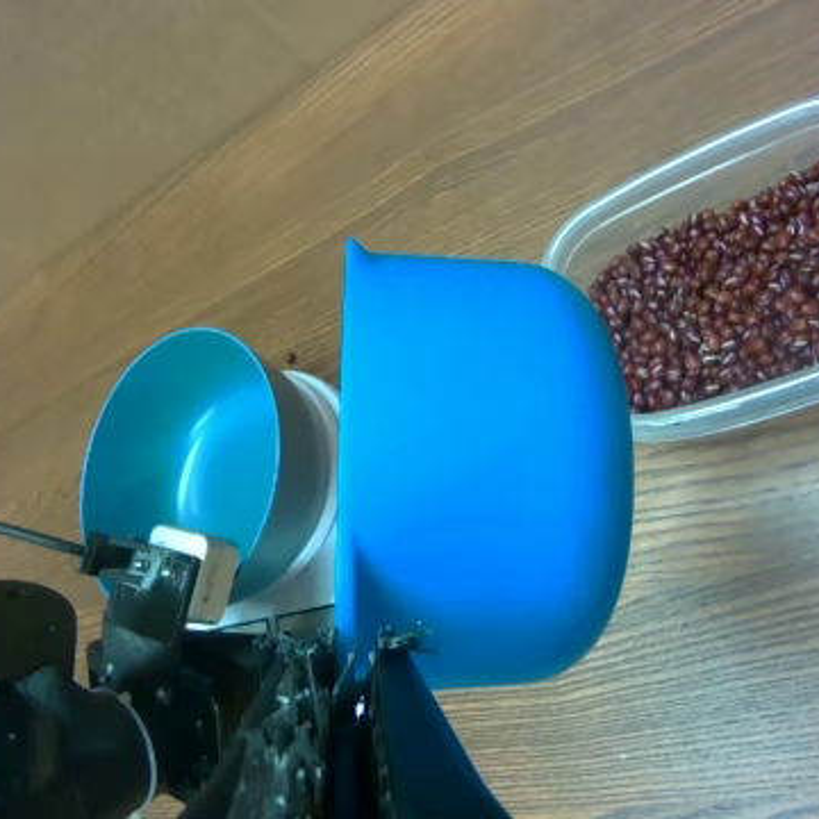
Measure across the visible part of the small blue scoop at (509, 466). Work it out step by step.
True size ~ 3.8 cm
Endpoints: (341, 464), (630, 469)
Size in pixels = sqrt((630 - 341)**2 + (469 - 464)**2) = 289 px
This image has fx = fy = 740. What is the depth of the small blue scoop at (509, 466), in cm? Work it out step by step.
Depth = focal length * true size / size in pixels = 740 * 3.8 / 289 = 9.7 cm
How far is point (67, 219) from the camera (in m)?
0.714
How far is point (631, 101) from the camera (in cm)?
41.7
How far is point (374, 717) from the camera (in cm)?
7.4
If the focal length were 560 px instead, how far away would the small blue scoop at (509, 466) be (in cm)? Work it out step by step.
Depth = focal length * true size / size in pixels = 560 * 3.8 / 289 = 7.4 cm
